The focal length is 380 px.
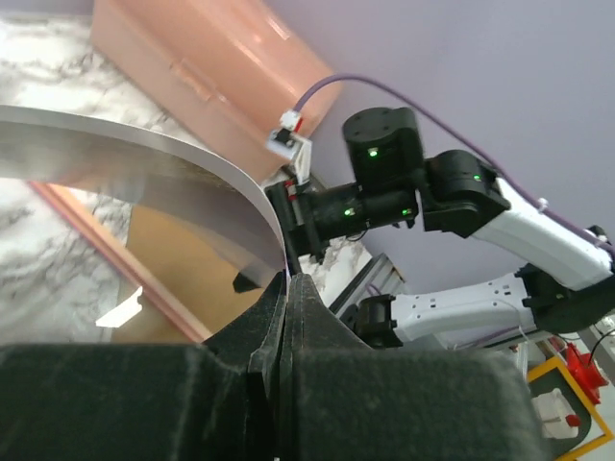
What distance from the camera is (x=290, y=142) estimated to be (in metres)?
0.40

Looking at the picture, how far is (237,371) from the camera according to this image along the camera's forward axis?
0.04 m

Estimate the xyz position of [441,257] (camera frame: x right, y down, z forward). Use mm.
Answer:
(304, 53, 870)

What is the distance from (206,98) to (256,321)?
63.1 centimetres

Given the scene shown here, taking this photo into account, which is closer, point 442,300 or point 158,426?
point 158,426

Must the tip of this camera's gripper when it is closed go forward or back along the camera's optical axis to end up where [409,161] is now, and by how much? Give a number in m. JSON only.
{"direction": "forward", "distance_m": 0.209}

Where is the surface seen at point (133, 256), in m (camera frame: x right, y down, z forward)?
(-0.253, 0.031, 0.535)

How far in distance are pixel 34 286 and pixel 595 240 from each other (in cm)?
66.5

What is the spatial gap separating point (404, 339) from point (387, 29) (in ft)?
1.89

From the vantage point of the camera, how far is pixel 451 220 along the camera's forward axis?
0.38 metres

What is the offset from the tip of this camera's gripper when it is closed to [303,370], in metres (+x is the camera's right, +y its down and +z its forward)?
(0.006, -0.007, -0.116)

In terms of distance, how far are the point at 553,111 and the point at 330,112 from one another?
0.43 m

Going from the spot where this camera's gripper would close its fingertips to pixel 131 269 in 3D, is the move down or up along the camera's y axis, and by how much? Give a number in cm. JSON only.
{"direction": "down", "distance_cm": 2.9}

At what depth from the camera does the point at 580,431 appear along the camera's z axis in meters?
1.15

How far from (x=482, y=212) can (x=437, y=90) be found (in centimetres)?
43.9

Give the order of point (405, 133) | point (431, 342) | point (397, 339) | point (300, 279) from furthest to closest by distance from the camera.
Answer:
point (431, 342), point (397, 339), point (405, 133), point (300, 279)

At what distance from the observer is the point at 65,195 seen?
19.79 inches

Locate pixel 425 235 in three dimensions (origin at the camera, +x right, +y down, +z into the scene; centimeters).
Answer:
(26.5, 0.1, 86.7)

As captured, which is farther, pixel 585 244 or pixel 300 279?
pixel 585 244

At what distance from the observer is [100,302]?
1.578 ft

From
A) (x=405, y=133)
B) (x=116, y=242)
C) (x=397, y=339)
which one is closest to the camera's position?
(x=405, y=133)

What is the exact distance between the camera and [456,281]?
87.4 cm

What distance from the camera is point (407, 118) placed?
34.1 centimetres

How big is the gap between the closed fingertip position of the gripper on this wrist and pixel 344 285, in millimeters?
657

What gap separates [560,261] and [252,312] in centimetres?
44.6

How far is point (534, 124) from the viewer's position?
2.207 ft

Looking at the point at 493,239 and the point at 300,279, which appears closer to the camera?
the point at 300,279
